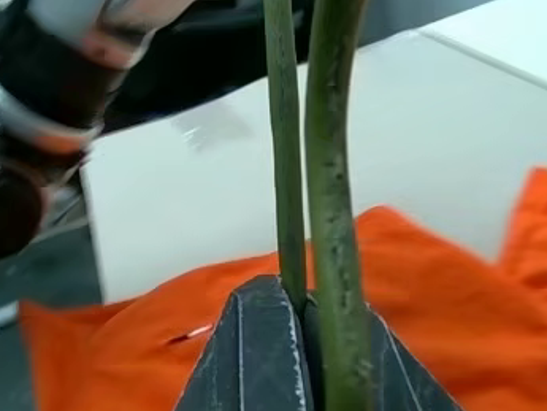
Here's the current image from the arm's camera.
sensor-to-pixel x=449, y=288 distance (cm):
31.4
pixel x=3, y=253 depth beyond pixel x=286, y=245 (cm):
21.7
pixel x=235, y=110 depth beyond pixel x=309, y=181 (cm):
55.1
